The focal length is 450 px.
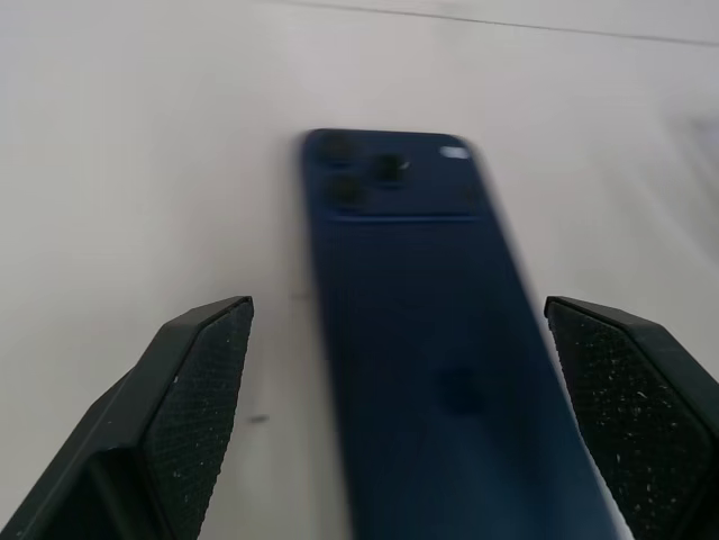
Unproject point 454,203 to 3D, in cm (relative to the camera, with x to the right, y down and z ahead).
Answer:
(3.3, -2.4, 15.6)

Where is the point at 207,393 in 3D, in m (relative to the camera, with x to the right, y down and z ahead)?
(-0.026, 0.020, 0.074)

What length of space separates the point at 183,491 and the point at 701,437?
0.072 metres

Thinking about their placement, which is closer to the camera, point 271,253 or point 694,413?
point 694,413

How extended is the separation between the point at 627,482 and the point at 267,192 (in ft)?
0.393

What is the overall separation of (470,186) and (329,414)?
0.317 ft

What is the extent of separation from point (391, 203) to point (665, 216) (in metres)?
0.144

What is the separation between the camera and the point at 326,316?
0.121 m

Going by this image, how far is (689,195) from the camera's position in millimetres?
218

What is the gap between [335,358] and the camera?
0.115 metres

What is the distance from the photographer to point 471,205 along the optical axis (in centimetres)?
15.8

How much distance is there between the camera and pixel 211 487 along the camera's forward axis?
0.075 metres

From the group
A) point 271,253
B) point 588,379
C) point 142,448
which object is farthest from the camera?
point 271,253

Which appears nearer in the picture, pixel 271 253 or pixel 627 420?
pixel 627 420

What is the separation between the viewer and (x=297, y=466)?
105 mm

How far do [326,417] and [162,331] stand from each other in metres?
0.053

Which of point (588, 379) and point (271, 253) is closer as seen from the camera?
point (588, 379)

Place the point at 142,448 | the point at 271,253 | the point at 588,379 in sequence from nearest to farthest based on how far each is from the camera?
the point at 142,448 → the point at 588,379 → the point at 271,253

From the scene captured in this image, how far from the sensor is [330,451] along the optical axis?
109mm

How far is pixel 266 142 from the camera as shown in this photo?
0.502ft

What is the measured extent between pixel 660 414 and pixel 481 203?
10.6 centimetres

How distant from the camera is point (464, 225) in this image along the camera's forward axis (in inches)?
6.03

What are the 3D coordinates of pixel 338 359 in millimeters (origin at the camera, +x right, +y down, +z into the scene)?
(-5, 23, 115)
